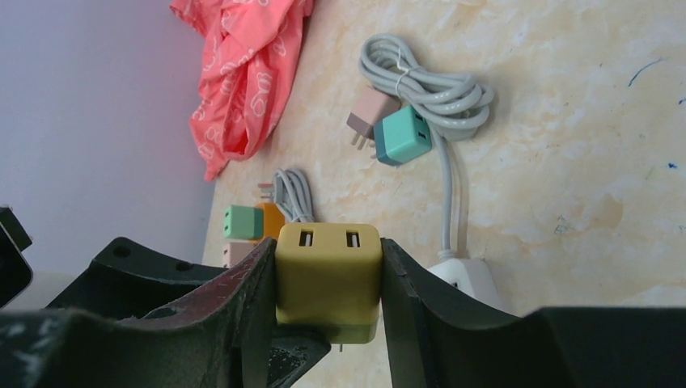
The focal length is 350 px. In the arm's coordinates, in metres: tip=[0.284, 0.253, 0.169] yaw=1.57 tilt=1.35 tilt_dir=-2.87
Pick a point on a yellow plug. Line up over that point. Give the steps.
Yellow plug: at (328, 276)
Spot straight below the gripper: (333, 244)
Error right in the image: about 0.013 m
Error up in the image: about -0.015 m
Image right, in the arm's axes = (cos(yaw), sin(yaw)) = (cos(1.57), sin(1.57)) = (0.001, 1.000)
Image up, in the arm's axes = (-sin(yaw), cos(yaw)) = (-1.000, 0.001)
Move = error right * image right + error up * image up = 0.013 * (0.001, 1.000) + (-0.015) * (-1.000, 0.001) = (0.015, 0.013) m
Goal = tip + move = (0.284, 0.253) + (0.015, 0.013) = (0.299, 0.266) m
Distance to move = sqrt(0.015^2 + 0.013^2) = 0.01985 m
Lined up already (within 0.02 m)? 0.01985 < 0.02, so yes
